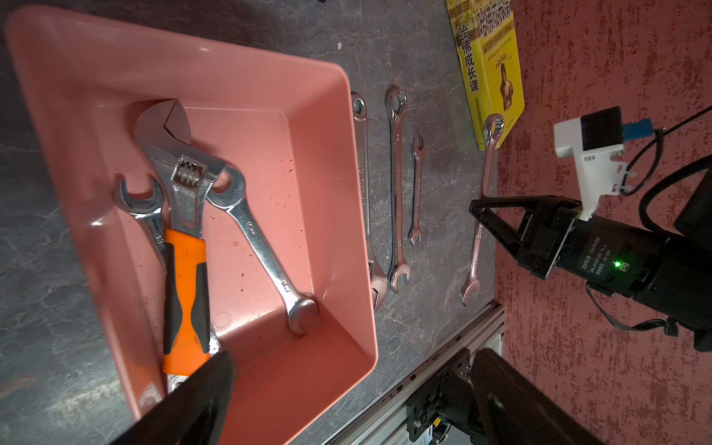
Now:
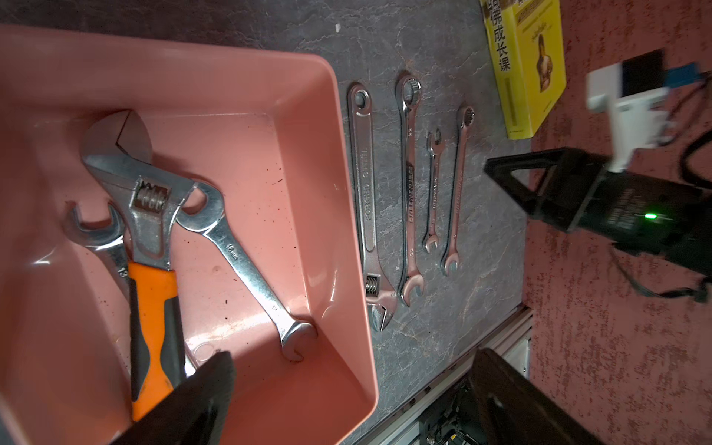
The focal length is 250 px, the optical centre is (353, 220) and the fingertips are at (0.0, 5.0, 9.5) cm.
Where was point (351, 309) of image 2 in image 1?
[355, 287]
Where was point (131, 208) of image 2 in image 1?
[172, 182]
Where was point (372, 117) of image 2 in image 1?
[367, 122]
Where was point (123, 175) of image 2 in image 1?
[168, 153]
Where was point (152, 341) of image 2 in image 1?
[184, 300]
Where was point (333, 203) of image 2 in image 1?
[339, 194]
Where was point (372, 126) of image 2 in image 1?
[366, 130]
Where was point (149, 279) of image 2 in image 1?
[185, 244]
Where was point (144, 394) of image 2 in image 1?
[175, 348]
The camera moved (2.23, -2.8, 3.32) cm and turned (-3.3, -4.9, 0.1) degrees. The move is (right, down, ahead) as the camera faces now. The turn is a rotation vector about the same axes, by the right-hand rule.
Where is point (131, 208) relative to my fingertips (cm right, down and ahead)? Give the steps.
Match in image 1: (172, 182)
Lens distortion: small
Corrected for the turn = (172, 182) rotated by (3.3, 4.9, -0.1) degrees = (201, 170)
Disparity in x = 201 − 131 = 70 px
Pixels from centre = 201 − 353 = -152 px
Depth = (focal length × move right − pixels from centre × move ahead) ÷ disparity = (250 × 2.23 − (-152) × 3.32) ÷ 70 = (557.5 − (-504.64)) ÷ 70 = 1062.14 ÷ 70 = 15.2 cm
Right of the camera = (x − centre x) × depth ÷ focal length = (131 − 353) × 15.2 ÷ 250 = -13.5 cm
Down from the camera = (y − centre y) × depth ÷ focal length = (208 − 220) × 15.2 ÷ 250 = -0.7 cm
From the fingertips = (right, down, depth) − fingertips = (-13.5, -0.7, 15.2) − (0.0, 5.0, 9.5) = (-13.5, -5.7, 5.7) cm
Between the fingers? no
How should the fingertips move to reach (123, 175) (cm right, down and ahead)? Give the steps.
Match in image 1: (168, 153)
Lens distortion: small
Corrected for the turn = (168, 153) rotated by (3.3, 4.9, -0.1) degrees = (196, 142)
Disparity in x = 196 − 123 = 73 px
Pixels from centre = 196 − 353 = -157 px
Depth = (focal length × move right − pixels from centre × move ahead) ÷ disparity = (250 × 2.23 − (-157) × 3.32) ÷ 73 = (557.5 − (-521.24)) ÷ 73 = 1078.74 ÷ 73 = 14.8 cm
Right of the camera ≈ -13.7 cm
Down from the camera ≈ -2.5 cm
From the fingertips = (right, down, depth) − fingertips = (-13.7, -2.5, 14.8) − (0.0, 5.0, 9.5) = (-13.7, -7.5, 5.3) cm
Between the fingers? no
